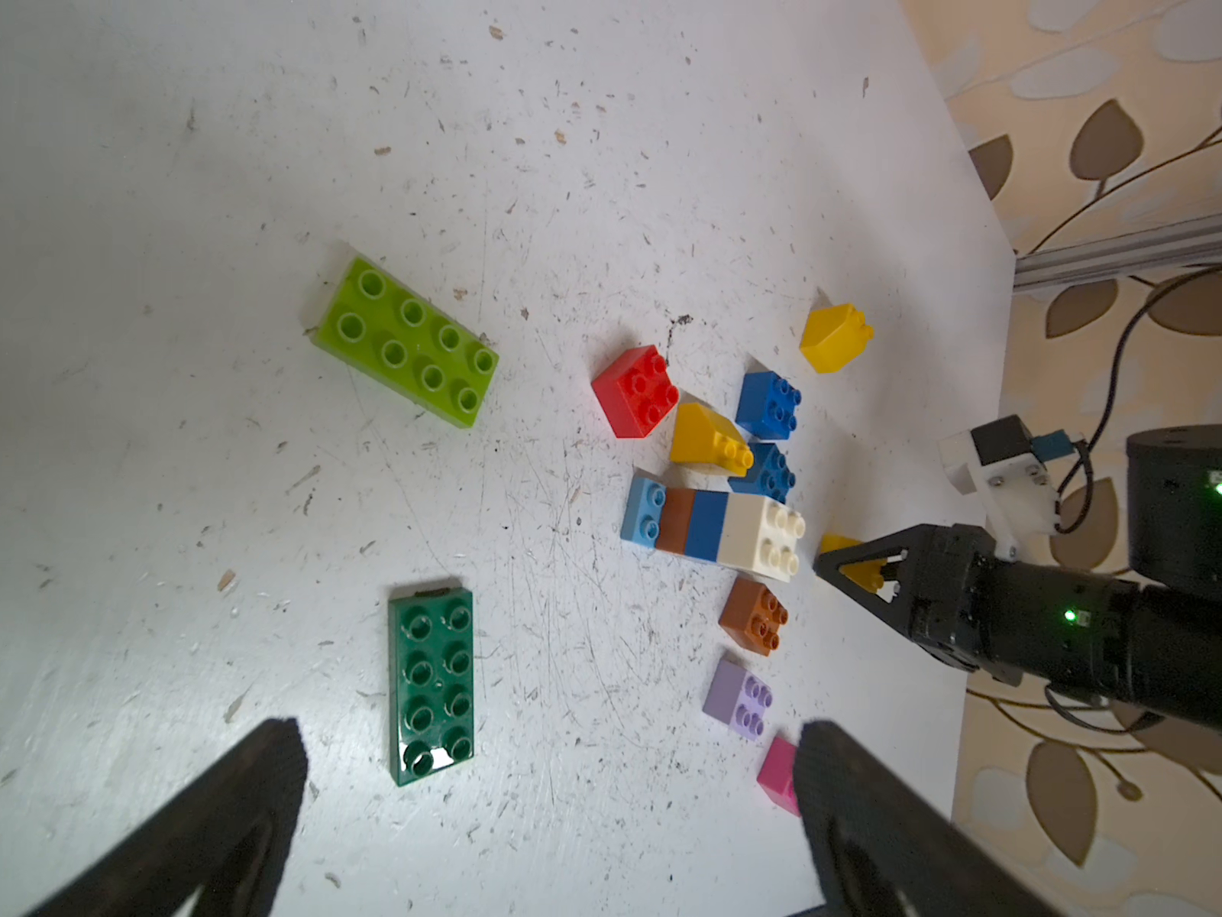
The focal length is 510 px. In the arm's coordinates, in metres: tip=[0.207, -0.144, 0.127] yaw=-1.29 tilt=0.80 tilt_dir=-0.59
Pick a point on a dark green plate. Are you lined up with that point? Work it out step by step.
Dark green plate: pixel (431, 683)
Where the gripper would land if it went straight down: (353, 611)
Offset right in the image ≈ 0.025 m
Offset up in the image ≈ -0.028 m
Image right, in the arm's axes = (cos(yaw), sin(yaw)) = (cos(-1.29), sin(-1.29)) = (0.277, -0.961)
Image up, in the arm's axes = (-sin(yaw), cos(yaw)) = (0.961, 0.277)
Move = offset right · image right + offset up · image up = 0.025 · (0.277, -0.961) + (-0.028) · (0.961, 0.277) = (-0.020, -0.032) m
New position = tip + move = (0.207, -0.144) + (-0.020, -0.032) = (0.187, -0.176) m
Distance to move = √((-0.020)² + (-0.032)²) = 0.038 m
Lined up (within 0.02 m)? 0.038 ≥ 0.02, so no
